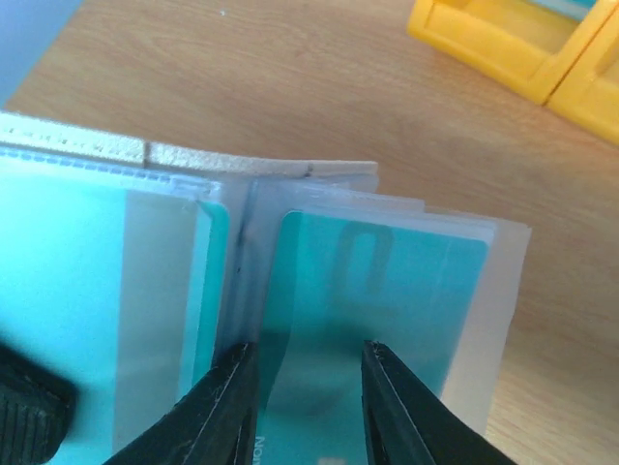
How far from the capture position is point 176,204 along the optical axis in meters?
0.067

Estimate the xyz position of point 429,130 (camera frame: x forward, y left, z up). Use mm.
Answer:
(299, -97, 78)

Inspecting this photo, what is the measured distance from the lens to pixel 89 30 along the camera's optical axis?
17.38 inches

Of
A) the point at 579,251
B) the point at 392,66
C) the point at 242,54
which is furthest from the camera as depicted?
the point at 242,54

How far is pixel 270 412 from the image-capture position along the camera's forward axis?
0.098m

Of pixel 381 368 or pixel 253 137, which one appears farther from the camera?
pixel 253 137

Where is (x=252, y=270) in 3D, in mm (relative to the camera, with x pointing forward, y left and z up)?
(83, 12, -9)

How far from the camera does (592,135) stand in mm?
267

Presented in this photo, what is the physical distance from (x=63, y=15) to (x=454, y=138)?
1.619 feet

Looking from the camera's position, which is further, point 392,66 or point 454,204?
point 392,66

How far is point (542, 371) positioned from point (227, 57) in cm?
36.9

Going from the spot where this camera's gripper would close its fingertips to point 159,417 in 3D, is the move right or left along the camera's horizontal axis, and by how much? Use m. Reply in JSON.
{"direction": "left", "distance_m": 0.032}

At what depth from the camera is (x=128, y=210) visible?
0.067 m

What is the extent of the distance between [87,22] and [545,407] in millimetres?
579

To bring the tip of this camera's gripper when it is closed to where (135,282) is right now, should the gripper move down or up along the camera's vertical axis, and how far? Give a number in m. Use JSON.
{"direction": "up", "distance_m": 0.024}

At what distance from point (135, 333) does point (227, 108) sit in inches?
12.38

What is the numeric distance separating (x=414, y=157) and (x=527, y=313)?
0.135 metres

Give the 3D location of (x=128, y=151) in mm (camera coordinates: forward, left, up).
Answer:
(68, 32, 14)

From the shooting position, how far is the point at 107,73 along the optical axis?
411 mm

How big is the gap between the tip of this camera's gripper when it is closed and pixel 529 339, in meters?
0.204

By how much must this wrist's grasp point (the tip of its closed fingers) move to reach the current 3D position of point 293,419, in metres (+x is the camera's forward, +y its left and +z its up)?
(0.004, 0.004, -0.016)

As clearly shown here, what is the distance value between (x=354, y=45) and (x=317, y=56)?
3.4 centimetres

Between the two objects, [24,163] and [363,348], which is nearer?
[24,163]

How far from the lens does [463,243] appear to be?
3.69 inches

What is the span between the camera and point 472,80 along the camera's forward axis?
0.992 feet

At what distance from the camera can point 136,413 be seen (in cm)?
7.8

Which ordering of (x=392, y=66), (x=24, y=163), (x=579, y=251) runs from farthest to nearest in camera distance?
(x=392, y=66), (x=579, y=251), (x=24, y=163)
